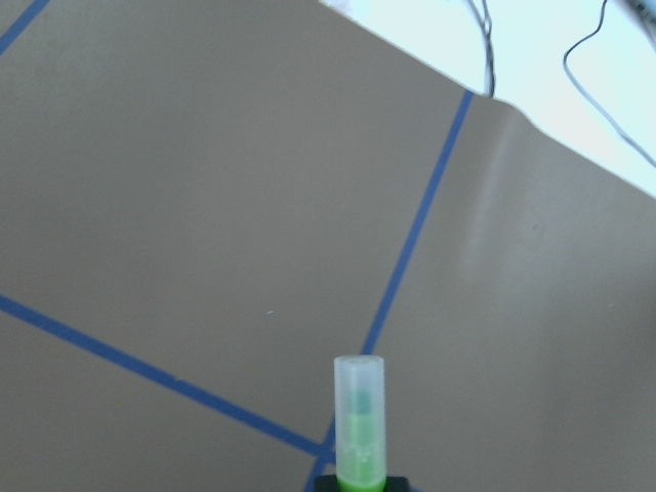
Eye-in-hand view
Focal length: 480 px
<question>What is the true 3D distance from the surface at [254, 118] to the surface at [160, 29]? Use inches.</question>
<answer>5.0</answer>
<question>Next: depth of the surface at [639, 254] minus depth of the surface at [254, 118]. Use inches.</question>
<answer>3.1</answer>
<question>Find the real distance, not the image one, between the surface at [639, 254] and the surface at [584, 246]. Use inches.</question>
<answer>2.9</answer>
